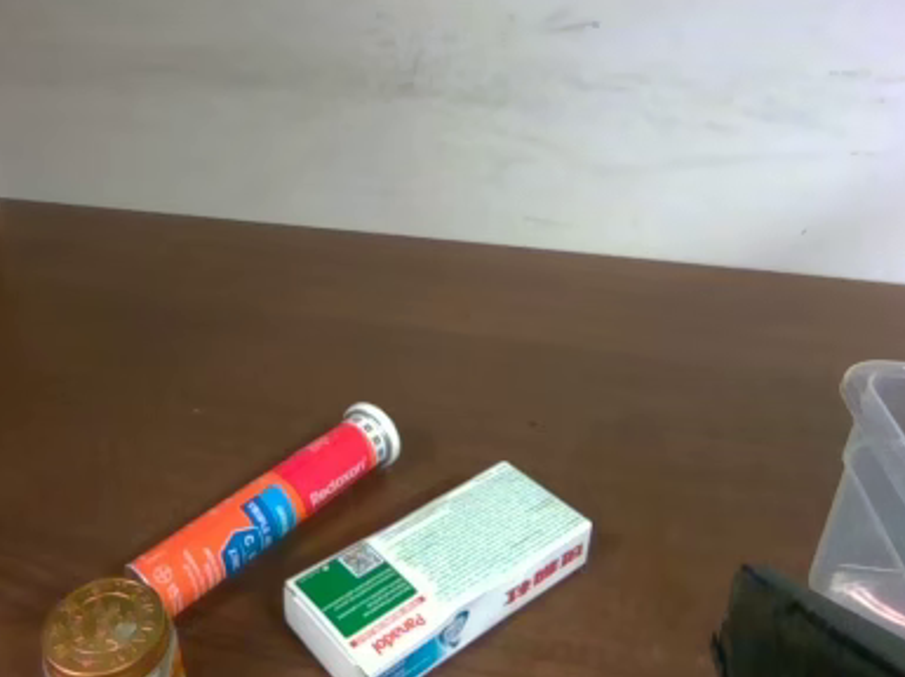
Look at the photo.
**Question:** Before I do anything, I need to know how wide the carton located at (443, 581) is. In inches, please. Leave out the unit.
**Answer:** 2.0

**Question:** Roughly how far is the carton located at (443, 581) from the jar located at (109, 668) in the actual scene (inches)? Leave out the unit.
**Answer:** 4.8

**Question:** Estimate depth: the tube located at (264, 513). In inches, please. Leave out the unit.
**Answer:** 12.7

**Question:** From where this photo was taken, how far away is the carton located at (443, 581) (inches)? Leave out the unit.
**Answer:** 11.2

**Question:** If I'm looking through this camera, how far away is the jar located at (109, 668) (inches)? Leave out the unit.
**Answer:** 9.0

